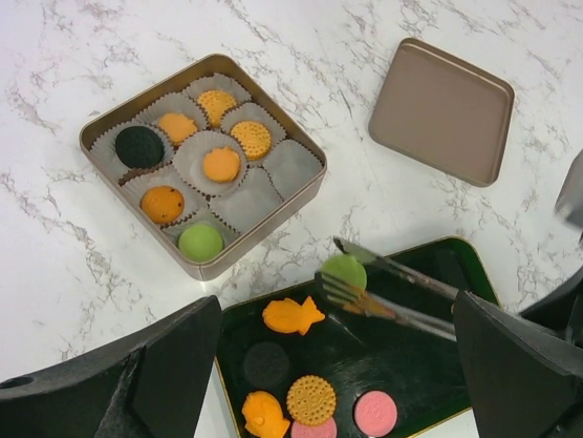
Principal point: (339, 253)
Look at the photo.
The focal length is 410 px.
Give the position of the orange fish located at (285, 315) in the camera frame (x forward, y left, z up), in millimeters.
(414, 54, -63)
